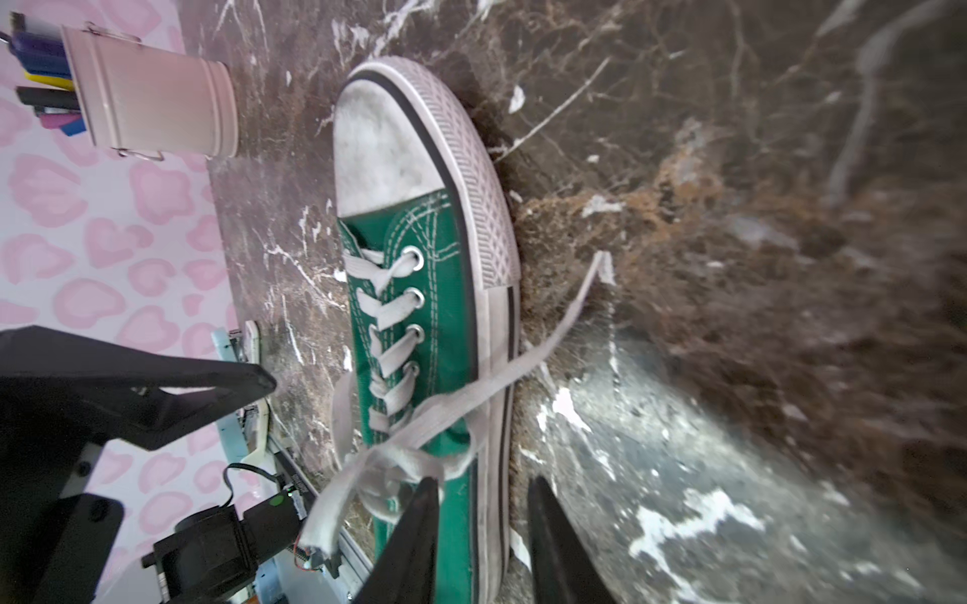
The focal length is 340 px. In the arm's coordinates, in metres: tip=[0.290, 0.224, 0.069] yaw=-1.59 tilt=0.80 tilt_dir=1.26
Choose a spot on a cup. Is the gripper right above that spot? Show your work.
Cup: pixel (156, 99)
Spot straight below the gripper: (581, 410)
Gap right in the picture ≈ -0.414 m
Gap up in the picture ≈ 0.166 m
Picture right, in the arm's axes = (cos(yaw), sin(yaw)) = (cos(-1.59), sin(-1.59)) = (-0.019, -1.000)
Picture up, in the arm's axes = (-sin(yaw), cos(yaw)) = (1.000, -0.019)
Move = gap right * picture right + gap up * picture up = -0.414 * (-0.019, -1.000) + 0.166 * (1.000, -0.019) = (0.174, 0.411) m
Goal = tip + move = (0.290, 0.224) + (0.174, 0.411) = (0.464, 0.635) m
Length of the move = sqrt(0.174^2 + 0.411^2) = 0.446 m
Lined up (within 0.02 m)? 0.446 >= 0.02, so no
